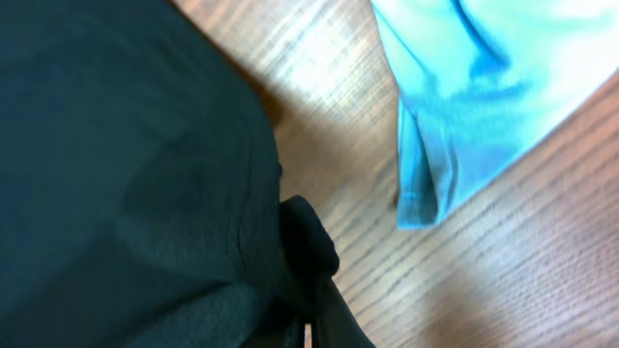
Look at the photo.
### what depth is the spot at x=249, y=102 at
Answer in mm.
198 millimetres

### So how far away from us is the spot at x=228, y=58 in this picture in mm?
196 millimetres

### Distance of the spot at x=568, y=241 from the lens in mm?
185 millimetres

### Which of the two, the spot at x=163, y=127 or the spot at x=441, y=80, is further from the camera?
the spot at x=163, y=127

